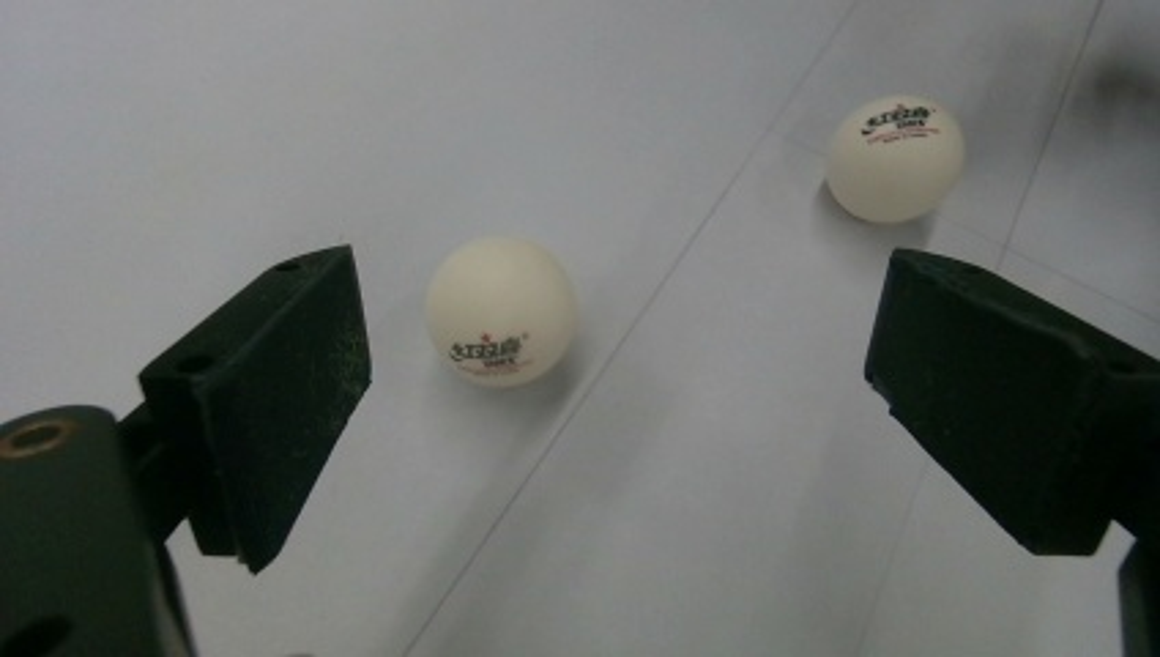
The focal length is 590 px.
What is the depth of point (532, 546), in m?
0.15
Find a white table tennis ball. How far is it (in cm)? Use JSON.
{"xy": [895, 157], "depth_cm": 17.6}
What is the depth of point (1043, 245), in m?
0.21
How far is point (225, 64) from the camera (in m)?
0.22
